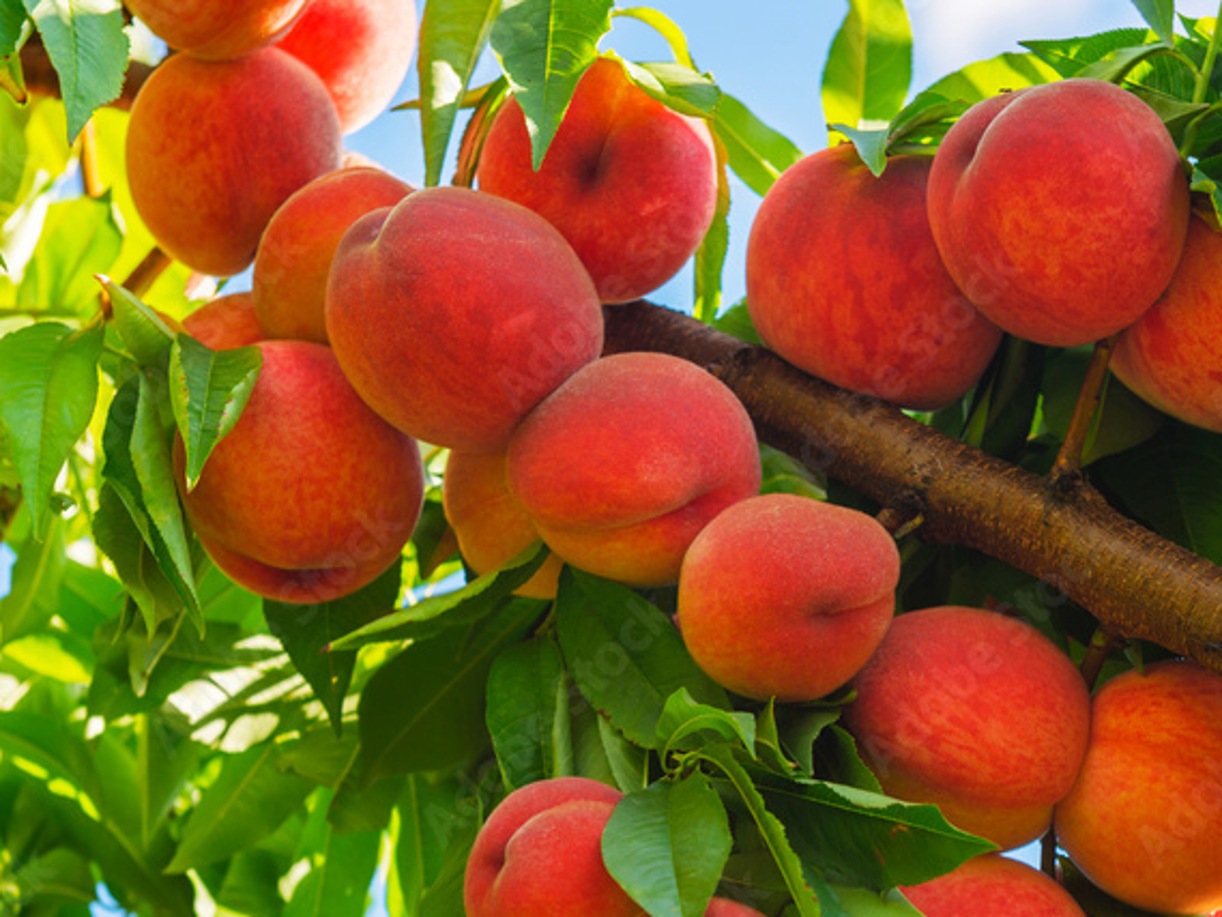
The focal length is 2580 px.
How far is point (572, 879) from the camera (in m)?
0.64
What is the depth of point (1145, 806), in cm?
70.5
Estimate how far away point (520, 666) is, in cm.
76.8
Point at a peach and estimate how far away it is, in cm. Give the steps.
Position in the image: (460, 314)
Endpoints: (329, 288), (602, 342)
Size in the image = sqrt((602 - 329)^2 + (342 - 288)^2) = 278 px
Real size ≈ 7.9 cm
Distance from the camera = focal length * real size / size in the image = 2580 * 7.9 / 278 = 73.3 cm
